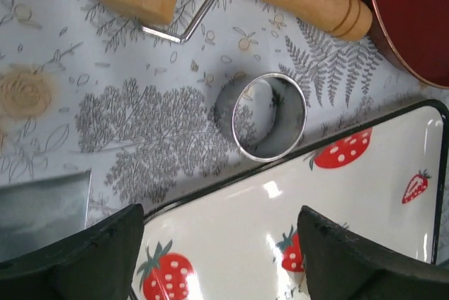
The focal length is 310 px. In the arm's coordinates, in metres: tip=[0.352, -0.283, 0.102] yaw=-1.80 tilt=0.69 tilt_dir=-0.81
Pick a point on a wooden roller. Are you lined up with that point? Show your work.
Wooden roller: at (343, 17)
Spot straight below the gripper: (169, 165)
Error right in the picture ≈ 0.121 m
Error up in the picture ≈ 0.104 m
Picture right, in the arm's axes = (cos(yaw), sin(yaw)) = (cos(-1.80), sin(-1.80)) = (-0.227, -0.974)
Picture up, in the arm's axes = (-sin(yaw), cos(yaw)) = (0.974, -0.227)
Move = error right × picture right + error up × picture up = 0.121 × (-0.227, -0.974) + 0.104 × (0.974, -0.227) = (0.074, -0.141) m
Goal = tip + move = (0.352, -0.283) + (0.074, -0.141) = (0.426, -0.424) m
Length of the move = √(0.074² + (-0.141)²) = 0.159 m
Lined up (within 0.02 m)? 0.159 ≥ 0.02, so no
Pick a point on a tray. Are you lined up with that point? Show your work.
Tray: at (219, 291)
Spot straight below the gripper: (169, 165)
Error right in the picture ≈ 0.042 m
Error up in the picture ≈ -0.127 m
Picture right, in the arm's axes = (cos(yaw), sin(yaw)) = (cos(-1.80), sin(-1.80)) = (-0.227, -0.974)
Picture up, in the arm's axes = (-sin(yaw), cos(yaw)) = (0.974, -0.227)
Move = error right × picture right + error up × picture up = 0.042 × (-0.227, -0.974) + (-0.127) × (0.974, -0.227) = (-0.133, -0.012) m
Goal = tip + move = (0.352, -0.283) + (-0.133, -0.012) = (0.219, -0.295) m
Length of the move = √((-0.133)² + (-0.012)²) = 0.134 m
Lined up (within 0.02 m)? 0.134 ≥ 0.02, so no
